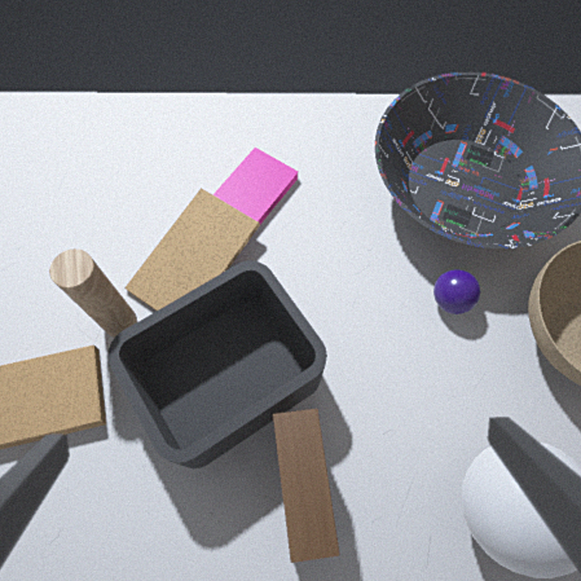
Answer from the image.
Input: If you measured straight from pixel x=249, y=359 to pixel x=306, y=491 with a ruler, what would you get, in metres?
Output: about 0.102 m
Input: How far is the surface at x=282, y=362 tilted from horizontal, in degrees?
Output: about 0°
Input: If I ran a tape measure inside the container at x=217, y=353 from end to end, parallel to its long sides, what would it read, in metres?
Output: about 0.093 m
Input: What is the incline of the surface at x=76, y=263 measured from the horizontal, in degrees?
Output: about 0°
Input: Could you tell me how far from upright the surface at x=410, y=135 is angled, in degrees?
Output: about 39°
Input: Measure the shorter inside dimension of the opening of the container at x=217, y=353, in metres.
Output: about 0.070 m
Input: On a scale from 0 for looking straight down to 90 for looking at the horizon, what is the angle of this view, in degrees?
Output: about 23°
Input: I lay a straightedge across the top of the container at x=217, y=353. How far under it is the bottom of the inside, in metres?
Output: about 0.043 m
